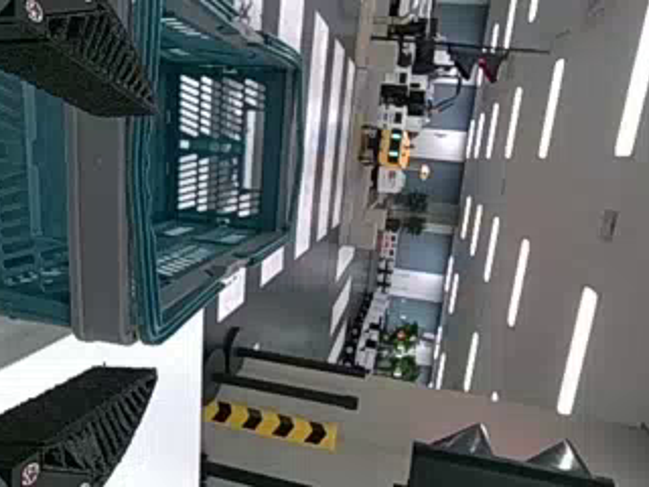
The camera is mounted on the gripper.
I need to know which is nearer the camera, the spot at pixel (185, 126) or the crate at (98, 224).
The crate at (98, 224).

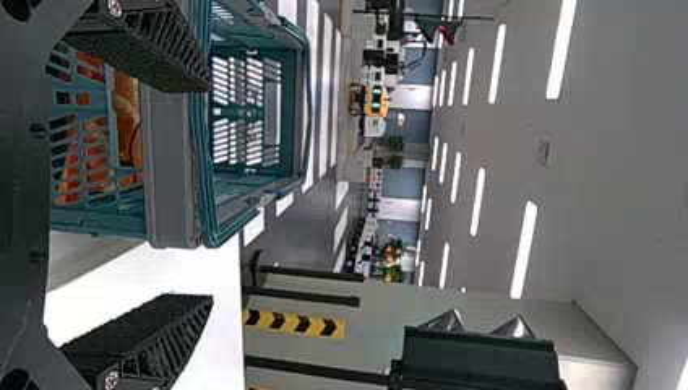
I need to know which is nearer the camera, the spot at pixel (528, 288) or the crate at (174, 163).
The crate at (174, 163).

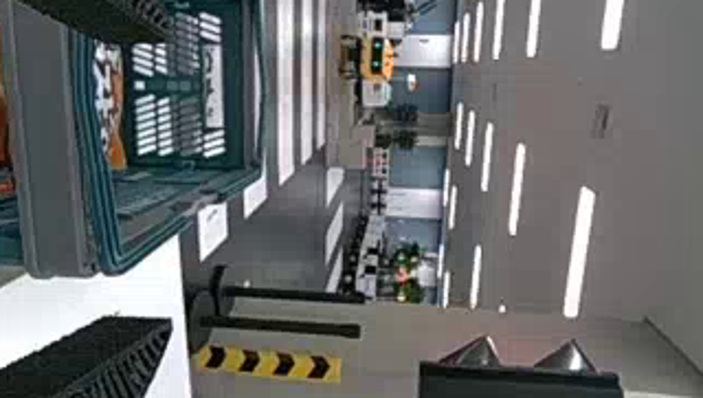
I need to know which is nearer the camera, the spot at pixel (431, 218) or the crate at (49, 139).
The crate at (49, 139).

